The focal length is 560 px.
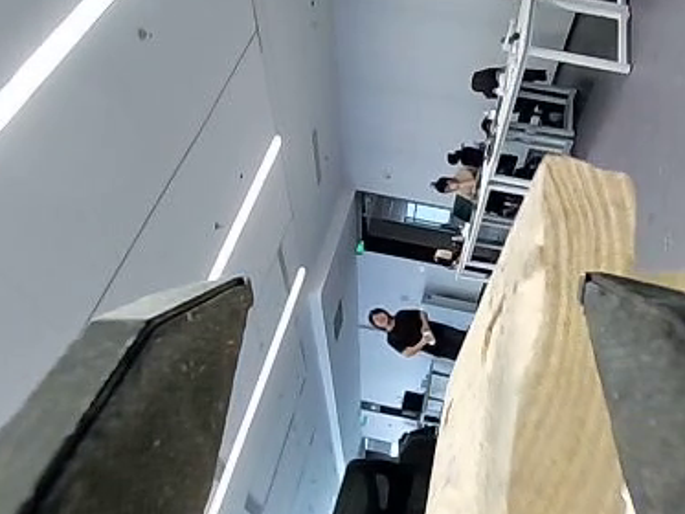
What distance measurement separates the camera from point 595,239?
13.5 centimetres

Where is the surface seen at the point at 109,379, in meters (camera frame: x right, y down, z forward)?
(-0.026, 0.014, 0.066)

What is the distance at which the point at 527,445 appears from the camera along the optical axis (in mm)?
118

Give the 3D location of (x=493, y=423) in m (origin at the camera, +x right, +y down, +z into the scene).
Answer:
(0.037, 0.041, 0.133)

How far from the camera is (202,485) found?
84 millimetres

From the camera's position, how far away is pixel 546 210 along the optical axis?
0.461 feet

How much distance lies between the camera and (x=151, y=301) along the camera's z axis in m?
0.084

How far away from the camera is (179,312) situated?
0.080m

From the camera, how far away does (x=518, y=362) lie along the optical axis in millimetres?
128

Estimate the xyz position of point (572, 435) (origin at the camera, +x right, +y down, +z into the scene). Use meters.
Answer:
(0.050, 0.039, 0.116)

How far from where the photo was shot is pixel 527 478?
4.53 inches

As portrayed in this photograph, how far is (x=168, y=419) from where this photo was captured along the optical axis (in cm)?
7.5
